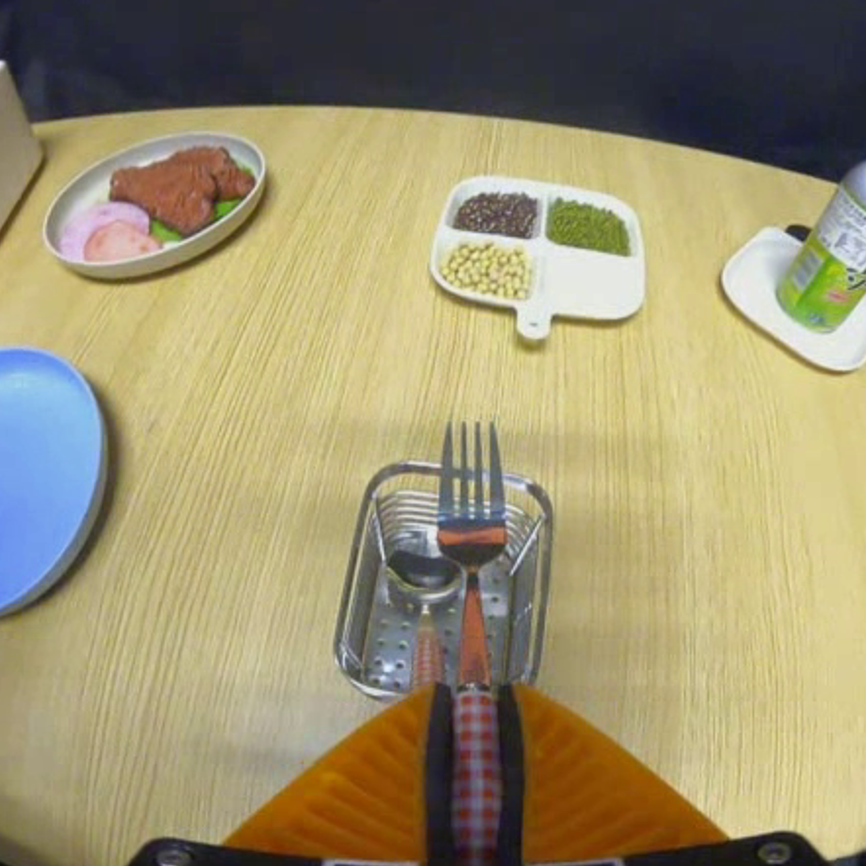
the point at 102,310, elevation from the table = 0.0 cm.
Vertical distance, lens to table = 32.0 cm.
